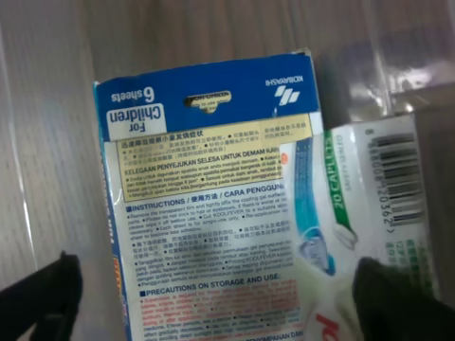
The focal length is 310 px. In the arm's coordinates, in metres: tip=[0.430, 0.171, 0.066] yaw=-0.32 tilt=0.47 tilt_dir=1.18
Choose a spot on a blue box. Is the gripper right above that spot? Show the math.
Blue box: at (202, 208)
Spot straight below the gripper: (213, 251)
Gap right in the picture ~ -0.005 m
Gap up in the picture ~ 0.019 m
Picture right, in the arm's axes = (cos(yaw), sin(yaw)) = (cos(-0.32), sin(-0.32)) = (0.949, -0.315)
Picture up, in the arm's axes = (-sin(yaw), cos(yaw)) = (0.315, 0.949)
Move = gap right * picture right + gap up * picture up = -0.005 * (0.949, -0.315) + 0.019 * (0.315, 0.949) = (0.001, 0.020) m
Target = tip + move = (0.430, 0.171) + (0.001, 0.020) = (0.431, 0.191) m
Length of the move = sqrt(0.001**2 + 0.020**2) = 0.02002 m
Lined up (within 0.02 m)? 0.02002 >= 0.02, so no
